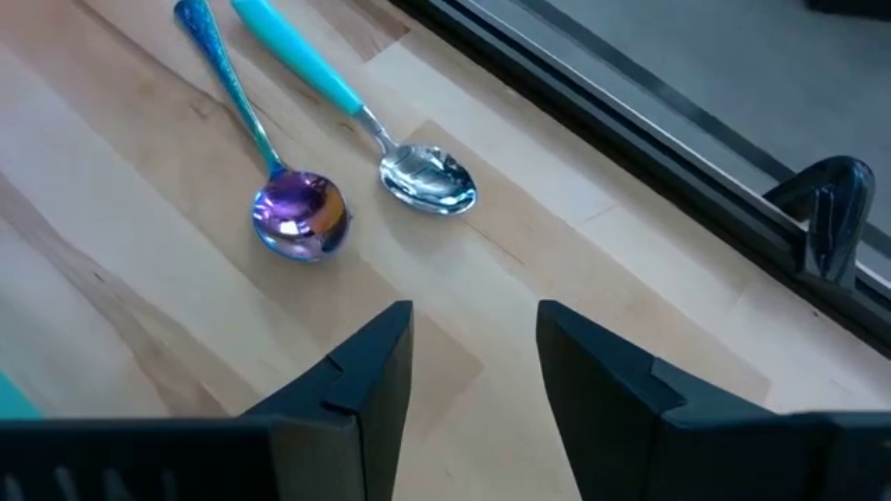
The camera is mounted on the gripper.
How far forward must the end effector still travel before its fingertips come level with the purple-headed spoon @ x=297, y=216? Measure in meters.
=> 0.099 m
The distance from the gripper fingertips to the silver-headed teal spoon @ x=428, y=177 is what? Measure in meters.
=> 0.133 m
